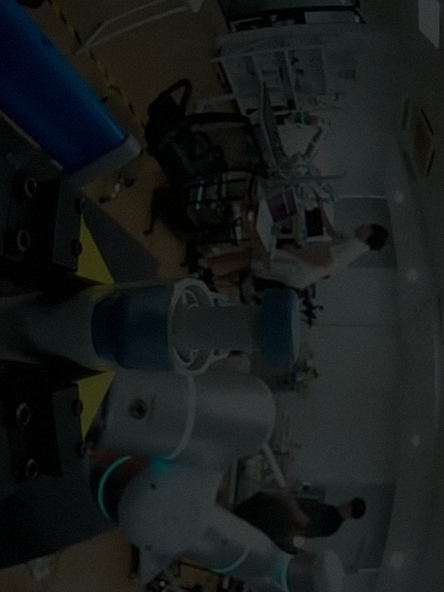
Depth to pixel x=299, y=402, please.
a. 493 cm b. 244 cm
a

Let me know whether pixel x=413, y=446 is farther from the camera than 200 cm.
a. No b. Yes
b

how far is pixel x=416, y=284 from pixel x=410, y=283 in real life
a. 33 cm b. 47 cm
a

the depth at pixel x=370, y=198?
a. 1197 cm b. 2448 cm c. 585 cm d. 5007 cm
c

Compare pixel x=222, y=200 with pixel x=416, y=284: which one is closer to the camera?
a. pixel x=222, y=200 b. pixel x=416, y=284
a

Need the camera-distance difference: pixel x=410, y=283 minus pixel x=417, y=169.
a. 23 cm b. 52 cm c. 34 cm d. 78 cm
d

